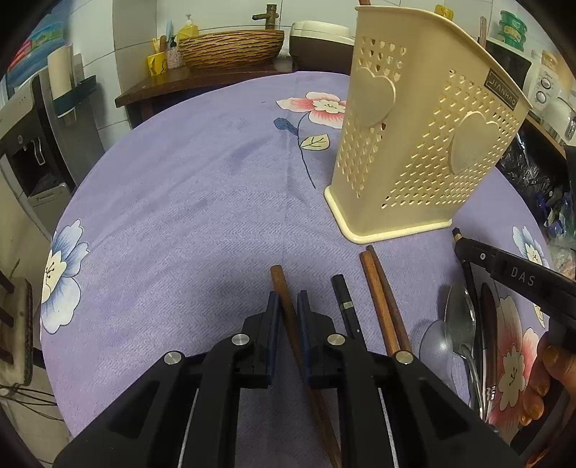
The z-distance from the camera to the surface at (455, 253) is 6.5 inches.
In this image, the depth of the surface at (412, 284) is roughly 5.7 inches.
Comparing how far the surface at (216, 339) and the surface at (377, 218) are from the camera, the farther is the surface at (377, 218).
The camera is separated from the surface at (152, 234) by 5.8 inches.
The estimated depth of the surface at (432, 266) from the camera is 6.1 inches.
